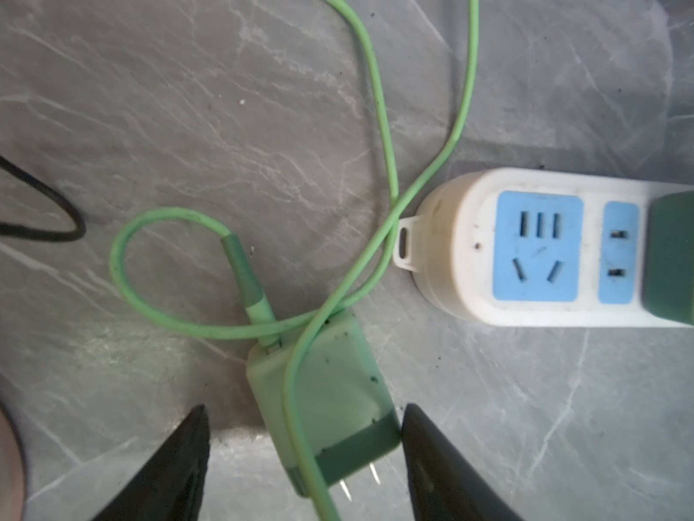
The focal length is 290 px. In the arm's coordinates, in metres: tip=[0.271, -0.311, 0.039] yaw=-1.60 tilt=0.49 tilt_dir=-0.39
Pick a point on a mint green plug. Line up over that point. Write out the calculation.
Mint green plug: pixel (319, 396)
Where the gripper would land: (308, 420)
Error right in the image ~ 0.003 m
Error up in the image ~ 0.008 m
Image right, in the arm's axes = (cos(yaw), sin(yaw)) = (cos(-1.60), sin(-1.60)) = (-0.029, -1.000)
Image up, in the arm's axes = (-sin(yaw), cos(yaw)) = (1.000, -0.029)
Move = error right * image right + error up * image up = 0.003 * (-0.029, -1.000) + 0.008 * (1.000, -0.029) = (0.008, -0.003) m
Target = tip + move = (0.271, -0.311) + (0.008, -0.003) = (0.279, -0.314) m
Length of the move = sqrt(0.008**2 + (-0.003)**2) = 0.009 m
Lined up to begin with (within 0.02 m)? 0.009 < 0.02, so yes
